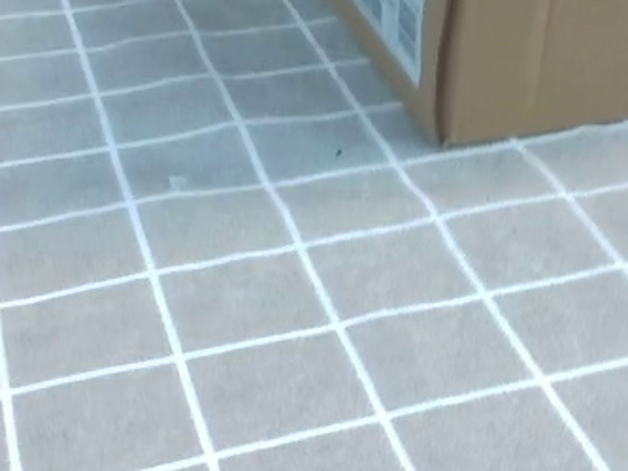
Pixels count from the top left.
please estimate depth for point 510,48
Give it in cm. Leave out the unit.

39.9

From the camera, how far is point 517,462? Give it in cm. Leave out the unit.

30.1

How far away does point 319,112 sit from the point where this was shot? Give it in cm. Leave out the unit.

44.1

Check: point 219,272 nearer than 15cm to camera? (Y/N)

N

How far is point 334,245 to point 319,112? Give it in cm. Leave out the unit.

8.5

